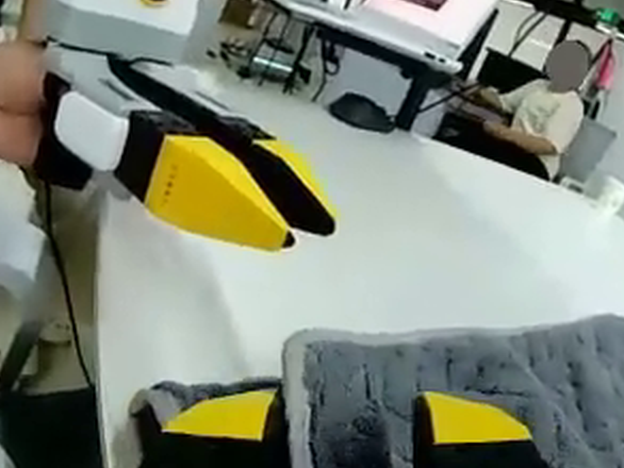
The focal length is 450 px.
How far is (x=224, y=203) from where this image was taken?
0.136 meters

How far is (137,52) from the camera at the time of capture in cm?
18.0

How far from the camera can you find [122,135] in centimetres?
14.0

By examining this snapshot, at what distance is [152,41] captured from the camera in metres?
0.182

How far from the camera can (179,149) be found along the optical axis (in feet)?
0.440

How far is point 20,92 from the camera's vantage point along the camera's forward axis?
16.0cm

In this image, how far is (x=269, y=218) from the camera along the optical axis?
0.442ft

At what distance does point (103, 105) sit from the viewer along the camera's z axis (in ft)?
0.465
